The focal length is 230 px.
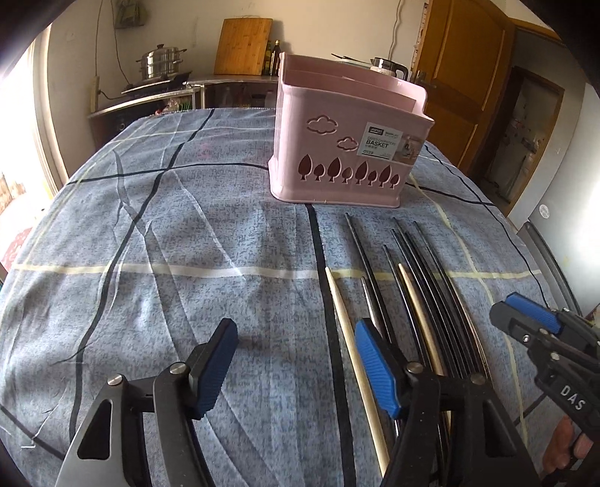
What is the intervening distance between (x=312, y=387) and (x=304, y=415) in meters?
0.017

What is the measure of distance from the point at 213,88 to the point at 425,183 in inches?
51.41

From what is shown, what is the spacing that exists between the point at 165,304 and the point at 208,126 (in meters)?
0.349

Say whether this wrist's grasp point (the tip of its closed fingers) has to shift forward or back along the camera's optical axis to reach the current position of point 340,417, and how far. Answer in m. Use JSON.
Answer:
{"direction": "back", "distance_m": 0.027}

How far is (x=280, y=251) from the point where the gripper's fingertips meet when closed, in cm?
6.0

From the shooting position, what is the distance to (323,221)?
198 millimetres

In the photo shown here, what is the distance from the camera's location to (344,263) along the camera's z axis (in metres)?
0.170

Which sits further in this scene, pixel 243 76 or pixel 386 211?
pixel 243 76

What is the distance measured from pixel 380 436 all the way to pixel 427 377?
6.4 cm

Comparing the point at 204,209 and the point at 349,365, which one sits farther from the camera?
the point at 204,209

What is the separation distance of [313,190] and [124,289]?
18.7 centimetres

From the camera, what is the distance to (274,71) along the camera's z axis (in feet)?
3.516

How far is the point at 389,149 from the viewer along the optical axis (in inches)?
7.31

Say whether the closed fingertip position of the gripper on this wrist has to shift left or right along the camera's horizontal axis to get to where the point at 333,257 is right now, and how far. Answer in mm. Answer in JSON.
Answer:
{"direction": "right", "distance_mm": 28}

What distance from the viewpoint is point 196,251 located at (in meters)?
0.160

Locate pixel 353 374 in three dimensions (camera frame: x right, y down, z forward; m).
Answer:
(0.032, 0.065, 0.121)

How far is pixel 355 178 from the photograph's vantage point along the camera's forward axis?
8.32 inches

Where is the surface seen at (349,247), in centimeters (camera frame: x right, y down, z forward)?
(4.2, -1.2, 18.2)

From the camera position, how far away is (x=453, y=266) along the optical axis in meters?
0.189

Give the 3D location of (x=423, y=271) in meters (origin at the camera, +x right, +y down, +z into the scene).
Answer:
(0.108, 0.008, 0.177)

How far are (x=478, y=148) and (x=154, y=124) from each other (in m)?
2.016

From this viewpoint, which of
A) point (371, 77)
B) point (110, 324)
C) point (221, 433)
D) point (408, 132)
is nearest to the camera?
point (221, 433)

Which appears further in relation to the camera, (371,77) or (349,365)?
(371,77)

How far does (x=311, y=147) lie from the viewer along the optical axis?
181 mm

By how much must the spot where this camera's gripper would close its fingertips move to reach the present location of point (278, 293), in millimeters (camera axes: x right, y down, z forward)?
(-12, -14, 18)

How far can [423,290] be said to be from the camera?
0.163 metres

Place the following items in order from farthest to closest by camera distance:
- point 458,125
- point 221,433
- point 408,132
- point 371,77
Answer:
point 458,125
point 371,77
point 408,132
point 221,433
